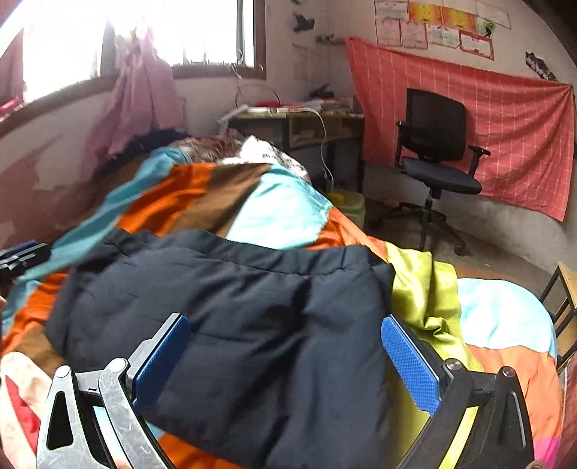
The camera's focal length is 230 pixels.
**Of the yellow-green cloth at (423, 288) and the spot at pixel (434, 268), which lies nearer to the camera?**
The yellow-green cloth at (423, 288)

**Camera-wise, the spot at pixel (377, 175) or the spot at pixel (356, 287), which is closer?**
The spot at pixel (356, 287)

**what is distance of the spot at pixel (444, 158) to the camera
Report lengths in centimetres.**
About 122.6 centimetres

